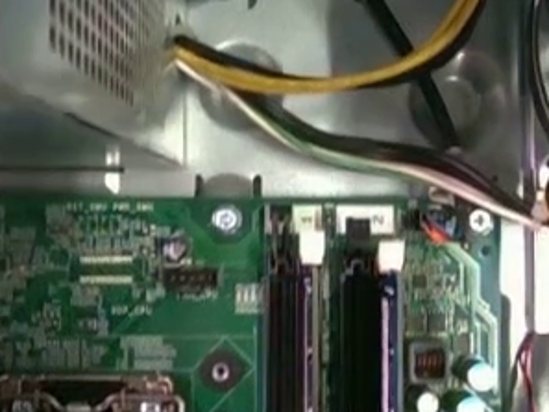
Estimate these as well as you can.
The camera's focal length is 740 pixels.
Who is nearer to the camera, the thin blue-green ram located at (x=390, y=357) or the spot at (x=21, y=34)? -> Of the spot at (x=21, y=34) and the thin blue-green ram located at (x=390, y=357), the one nearer the lens is the spot at (x=21, y=34).
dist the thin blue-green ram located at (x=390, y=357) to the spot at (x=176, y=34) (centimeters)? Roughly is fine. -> A straight line from the thin blue-green ram located at (x=390, y=357) to the spot at (x=176, y=34) would be 10 centimeters long.
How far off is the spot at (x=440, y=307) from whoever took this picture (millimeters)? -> In this image, the depth of the spot at (x=440, y=307) is roughly 210 millimeters.
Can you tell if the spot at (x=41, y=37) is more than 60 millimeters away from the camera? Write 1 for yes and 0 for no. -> 1
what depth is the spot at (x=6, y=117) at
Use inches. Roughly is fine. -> The spot at (x=6, y=117) lies at roughly 4 inches from the camera.
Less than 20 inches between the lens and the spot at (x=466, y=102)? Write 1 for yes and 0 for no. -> 1
